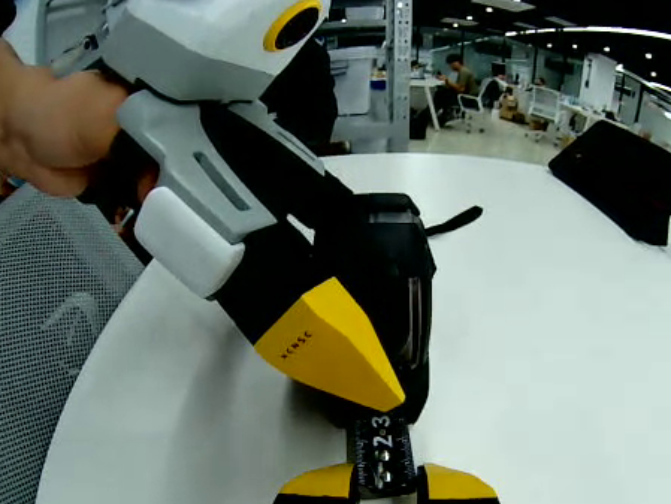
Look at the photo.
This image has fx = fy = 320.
### i need the depth for the blade at (381,447)
(Unit: millimeters) Digits only.
103

### i need the depth for the spot at (278,358)
(Unit: millimeters) Digits only.
95

### i need the depth for the spot at (626,271)
(Unit: millimeters) Digits only.
211

### i need the depth for the spot at (487,97)
(Unit: millimeters) Digits only.
4237

### i need the depth for the spot at (431,483)
(Unit: millimeters) Digits only.
74

### i need the depth for the spot at (156,319)
(Unit: millimeters) Digits only.
220

### farther from camera: the spot at (423,93) or the spot at (597,362)?
spot at (423,93)

